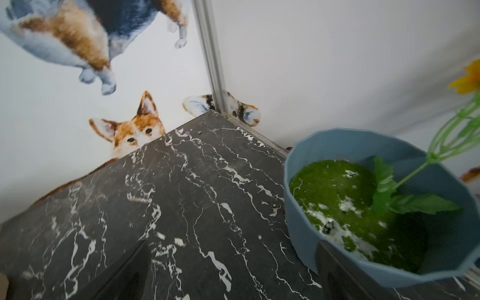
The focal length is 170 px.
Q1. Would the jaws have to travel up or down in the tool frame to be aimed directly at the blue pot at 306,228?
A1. down

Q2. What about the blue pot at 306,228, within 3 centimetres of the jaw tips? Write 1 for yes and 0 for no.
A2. 0

